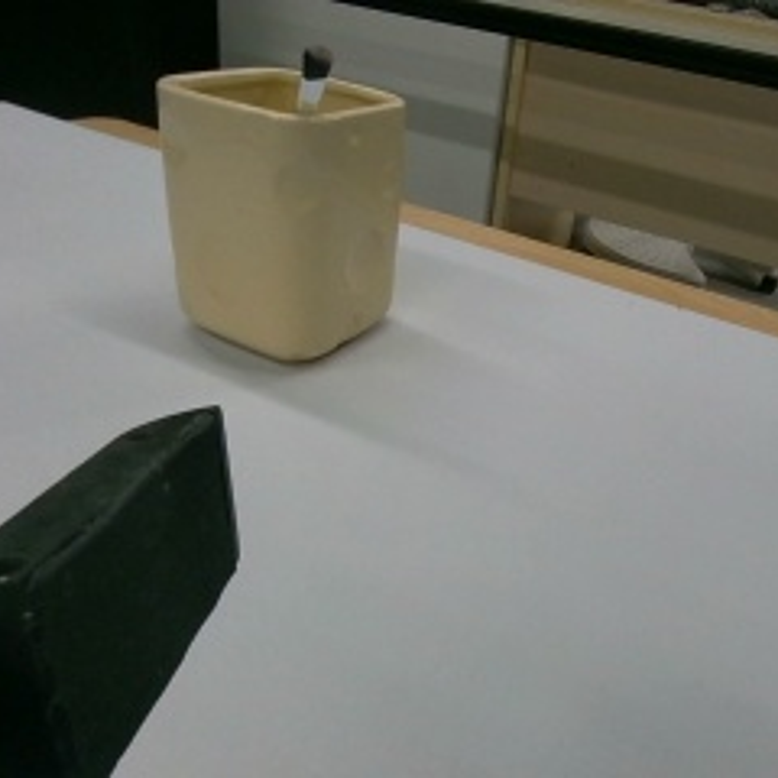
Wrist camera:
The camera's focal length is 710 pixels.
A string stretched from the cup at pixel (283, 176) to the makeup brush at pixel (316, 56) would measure 46 mm.
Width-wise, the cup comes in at 96 mm.
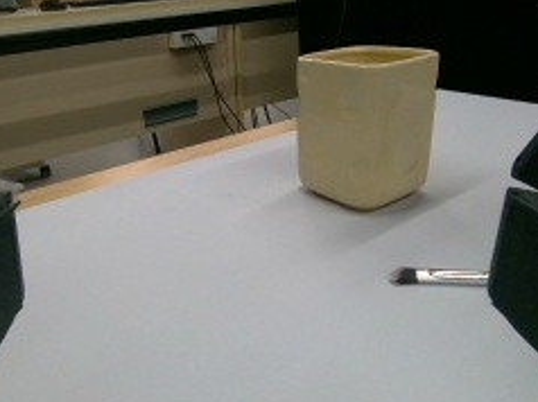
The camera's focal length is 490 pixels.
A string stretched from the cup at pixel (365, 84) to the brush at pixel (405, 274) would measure 126 mm.
